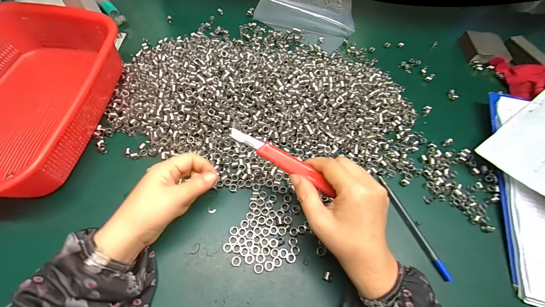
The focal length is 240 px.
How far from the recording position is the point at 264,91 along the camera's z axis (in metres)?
0.363

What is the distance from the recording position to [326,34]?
51.8 cm

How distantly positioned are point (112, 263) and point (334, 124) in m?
0.315

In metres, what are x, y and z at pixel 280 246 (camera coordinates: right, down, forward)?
(0.009, 0.111, 0.288)

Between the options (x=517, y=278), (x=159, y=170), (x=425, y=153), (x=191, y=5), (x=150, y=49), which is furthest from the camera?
(x=191, y=5)

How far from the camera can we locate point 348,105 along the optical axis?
0.367 m

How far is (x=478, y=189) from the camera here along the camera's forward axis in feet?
1.135

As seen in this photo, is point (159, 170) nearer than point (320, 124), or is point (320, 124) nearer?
point (159, 170)

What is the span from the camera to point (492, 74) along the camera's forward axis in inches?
19.59

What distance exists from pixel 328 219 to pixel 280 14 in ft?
1.559

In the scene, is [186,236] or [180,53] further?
[180,53]

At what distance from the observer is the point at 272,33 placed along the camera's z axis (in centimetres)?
49.4

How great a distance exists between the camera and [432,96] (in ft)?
1.515

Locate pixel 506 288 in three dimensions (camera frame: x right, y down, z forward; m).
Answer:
(0.284, 0.164, 0.291)

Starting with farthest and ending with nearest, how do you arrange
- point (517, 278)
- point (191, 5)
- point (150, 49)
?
point (191, 5), point (150, 49), point (517, 278)

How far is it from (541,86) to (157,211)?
2.061 ft

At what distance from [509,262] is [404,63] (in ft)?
1.193

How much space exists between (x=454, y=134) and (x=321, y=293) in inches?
13.25

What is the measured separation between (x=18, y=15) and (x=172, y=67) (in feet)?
0.807

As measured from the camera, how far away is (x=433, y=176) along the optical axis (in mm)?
350

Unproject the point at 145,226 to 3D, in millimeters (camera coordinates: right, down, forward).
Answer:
(-124, 71, 235)

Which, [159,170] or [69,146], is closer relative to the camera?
[159,170]

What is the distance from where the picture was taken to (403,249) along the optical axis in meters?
0.314
